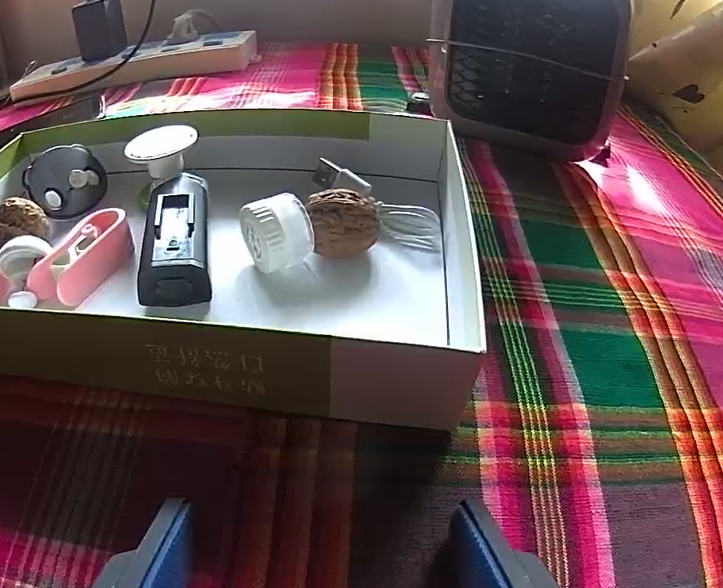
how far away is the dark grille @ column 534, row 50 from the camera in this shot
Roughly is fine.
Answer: about 24 cm
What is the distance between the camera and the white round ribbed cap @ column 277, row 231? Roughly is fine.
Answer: about 17 cm
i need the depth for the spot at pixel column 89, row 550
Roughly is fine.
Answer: about 10 cm
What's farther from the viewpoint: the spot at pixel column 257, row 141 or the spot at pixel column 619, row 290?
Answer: the spot at pixel column 257, row 141
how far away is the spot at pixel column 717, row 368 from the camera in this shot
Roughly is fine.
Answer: about 17 cm
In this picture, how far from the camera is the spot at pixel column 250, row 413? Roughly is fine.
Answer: about 14 cm
